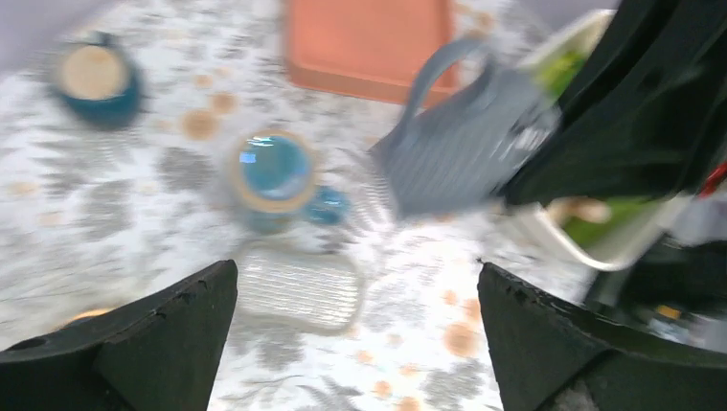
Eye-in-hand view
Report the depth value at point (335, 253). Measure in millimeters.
Depth: 496 mm.

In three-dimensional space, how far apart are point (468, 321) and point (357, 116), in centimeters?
About 30.2 cm apart.

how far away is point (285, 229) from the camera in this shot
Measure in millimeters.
Somewhere near 486 mm.

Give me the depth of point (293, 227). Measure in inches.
Roughly 19.3 in.

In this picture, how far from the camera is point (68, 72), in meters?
0.405 m.

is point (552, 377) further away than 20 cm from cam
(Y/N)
N

